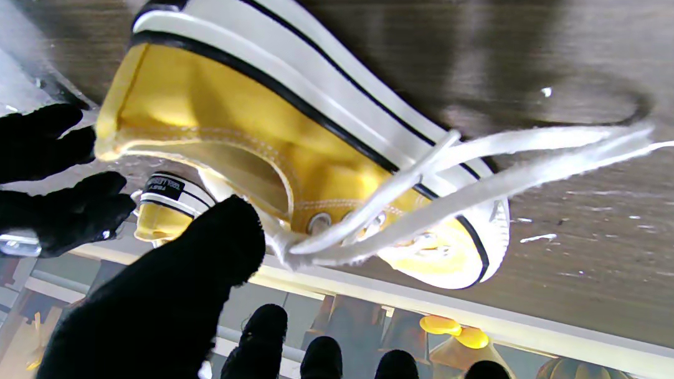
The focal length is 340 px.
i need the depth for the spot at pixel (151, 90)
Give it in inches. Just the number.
4.3

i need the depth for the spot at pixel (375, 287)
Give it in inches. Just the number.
20.5

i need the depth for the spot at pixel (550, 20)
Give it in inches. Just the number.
4.4

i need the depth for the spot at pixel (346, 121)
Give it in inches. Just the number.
5.2

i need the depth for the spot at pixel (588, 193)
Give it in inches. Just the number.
7.5

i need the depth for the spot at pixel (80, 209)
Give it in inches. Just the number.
6.9

